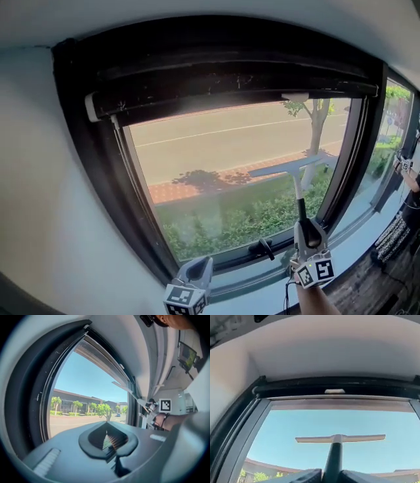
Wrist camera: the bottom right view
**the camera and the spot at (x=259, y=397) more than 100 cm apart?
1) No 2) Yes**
1

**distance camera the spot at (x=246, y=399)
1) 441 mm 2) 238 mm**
1

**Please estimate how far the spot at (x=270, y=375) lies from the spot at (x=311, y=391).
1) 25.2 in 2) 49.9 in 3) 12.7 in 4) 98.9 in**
3

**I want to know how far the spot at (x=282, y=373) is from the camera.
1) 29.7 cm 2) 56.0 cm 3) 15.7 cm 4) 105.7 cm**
2

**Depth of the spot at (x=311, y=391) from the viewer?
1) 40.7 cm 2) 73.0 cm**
1

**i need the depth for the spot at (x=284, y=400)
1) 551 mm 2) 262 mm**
1

